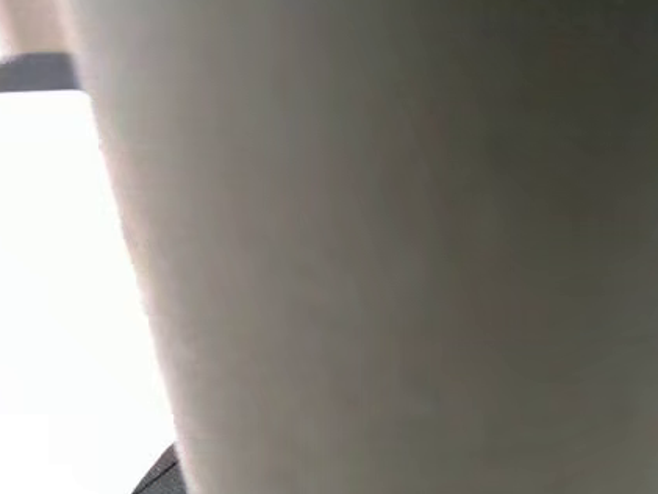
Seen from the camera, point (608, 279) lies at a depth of 4.4cm.
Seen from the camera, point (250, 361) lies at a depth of 5.2cm.
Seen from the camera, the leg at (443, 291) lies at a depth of 4.5cm.
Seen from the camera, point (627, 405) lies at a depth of 4.8cm.
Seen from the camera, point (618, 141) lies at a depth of 4.1cm.
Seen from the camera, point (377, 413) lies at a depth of 5.0cm.
